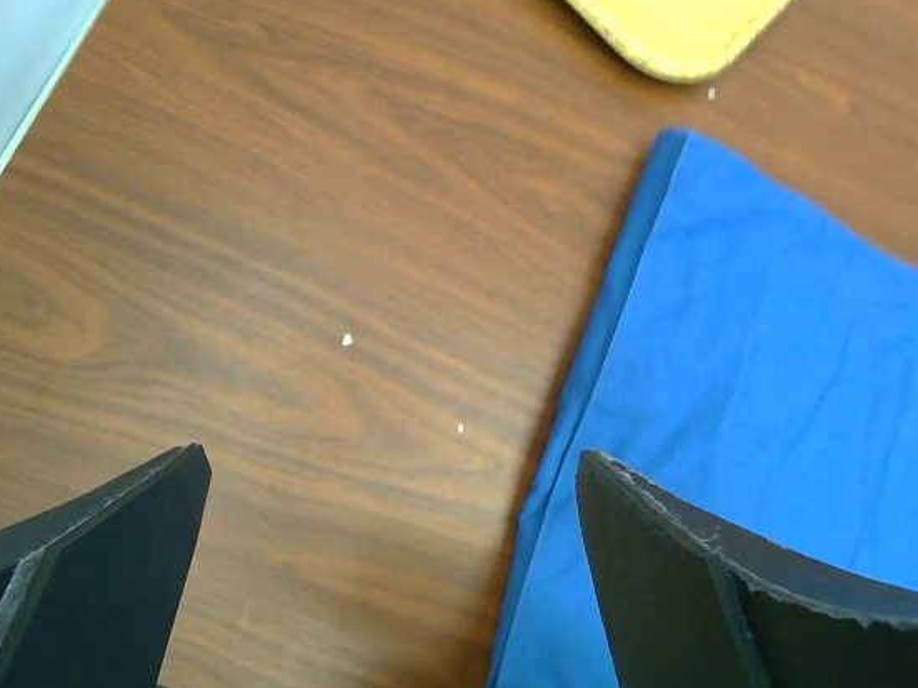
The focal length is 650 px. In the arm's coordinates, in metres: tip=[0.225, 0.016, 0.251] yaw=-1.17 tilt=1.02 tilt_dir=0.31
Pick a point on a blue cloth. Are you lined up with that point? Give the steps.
Blue cloth: pixel (760, 367)
Going straight down, the gripper lands at: (342, 467)
Offset right in the image ≈ 0.242 m
Offset up in the image ≈ 0.059 m
Image right, in the arm's axes = (cos(yaw), sin(yaw)) = (cos(-1.17), sin(-1.17)) = (0.390, -0.921)
Image up, in the arm's axes = (-sin(yaw), cos(yaw)) = (0.921, 0.390)
Move = offset right * image right + offset up * image up = 0.242 * (0.390, -0.921) + 0.059 * (0.921, 0.390) = (0.149, -0.200) m
Target = tip + move = (0.225, 0.016) + (0.149, -0.200) = (0.374, -0.184) m
Length of the move = sqrt(0.149^2 + (-0.200)^2) = 0.249 m
Lined up (within 0.02 m)? 0.249 >= 0.02, so no
